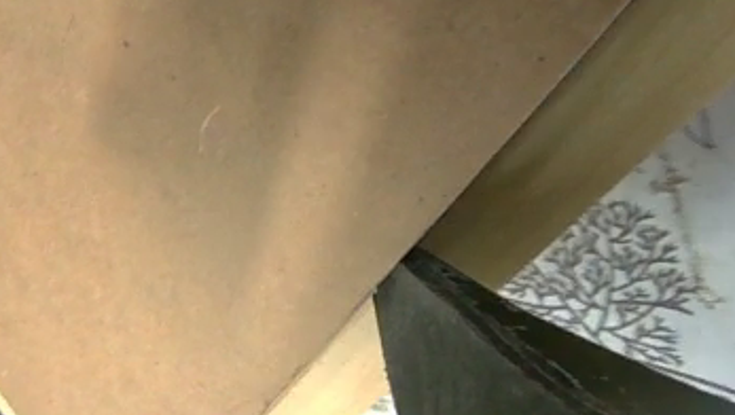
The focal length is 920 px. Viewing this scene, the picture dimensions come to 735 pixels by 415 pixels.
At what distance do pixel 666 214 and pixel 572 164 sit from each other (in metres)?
0.020

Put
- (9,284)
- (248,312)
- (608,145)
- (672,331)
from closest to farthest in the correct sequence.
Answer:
(608,145) → (672,331) → (248,312) → (9,284)

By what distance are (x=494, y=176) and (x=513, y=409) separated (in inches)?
2.00

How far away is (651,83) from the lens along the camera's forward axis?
12.8cm

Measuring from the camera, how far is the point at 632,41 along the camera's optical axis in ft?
0.413

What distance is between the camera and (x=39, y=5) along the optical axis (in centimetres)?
17.9

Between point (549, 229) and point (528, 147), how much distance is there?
13 mm

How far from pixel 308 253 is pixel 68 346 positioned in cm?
8.7

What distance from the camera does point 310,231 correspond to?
164mm

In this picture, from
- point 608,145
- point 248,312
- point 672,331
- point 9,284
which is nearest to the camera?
point 608,145

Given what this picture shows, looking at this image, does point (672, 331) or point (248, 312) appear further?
point (248, 312)

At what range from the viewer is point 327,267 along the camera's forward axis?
16.5 cm

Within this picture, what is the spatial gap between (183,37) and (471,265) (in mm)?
64

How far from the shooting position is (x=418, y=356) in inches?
5.26

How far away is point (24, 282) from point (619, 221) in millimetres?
141

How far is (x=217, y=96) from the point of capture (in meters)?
0.163

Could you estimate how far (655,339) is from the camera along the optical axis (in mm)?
158

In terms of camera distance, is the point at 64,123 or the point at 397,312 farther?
the point at 64,123

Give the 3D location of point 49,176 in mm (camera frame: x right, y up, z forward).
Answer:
(-71, 7, 198)

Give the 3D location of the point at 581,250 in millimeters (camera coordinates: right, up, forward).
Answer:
(33, -7, 158)

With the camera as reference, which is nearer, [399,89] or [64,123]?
[399,89]

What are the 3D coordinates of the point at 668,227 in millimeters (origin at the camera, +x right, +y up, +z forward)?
(43, -3, 149)

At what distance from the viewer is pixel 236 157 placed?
0.167 meters
